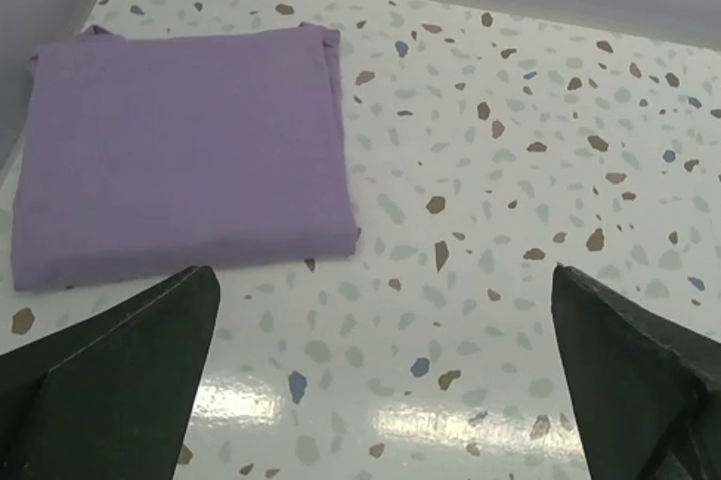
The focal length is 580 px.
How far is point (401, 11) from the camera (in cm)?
59.2
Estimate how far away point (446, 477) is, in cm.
38.7
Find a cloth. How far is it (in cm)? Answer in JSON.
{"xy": [176, 154], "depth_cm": 44.5}
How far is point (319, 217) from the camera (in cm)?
43.8
